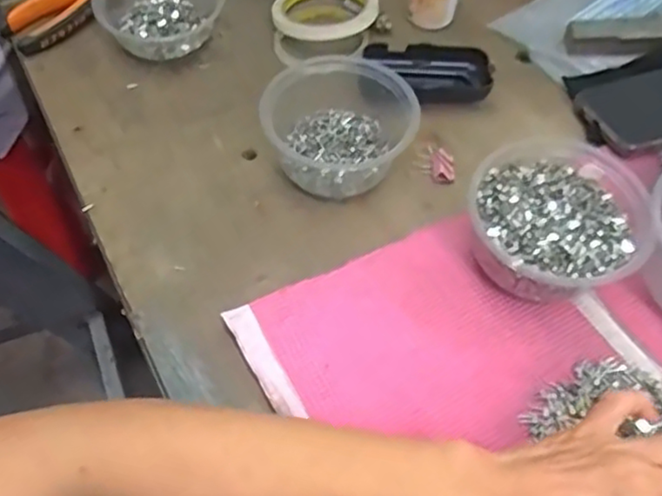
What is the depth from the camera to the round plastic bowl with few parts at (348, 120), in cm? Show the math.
Opposite edges: (260, 123), (420, 123)
True size across the view ≈ 12.7 cm
Size in pixels = 420 - 260 = 160 px
Focal length ≈ 660 px
Distance = focal length × true size / size in pixels = 660 × 12.7 / 160 = 52.4 cm
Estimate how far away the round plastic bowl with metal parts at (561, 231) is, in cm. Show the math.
Opposite edges: (470, 220), (652, 220)
True size across the view ≈ 12.6 cm
Size in pixels = 652 - 470 = 182 px
Distance = focal length × true size / size in pixels = 660 × 12.6 / 182 = 45.7 cm
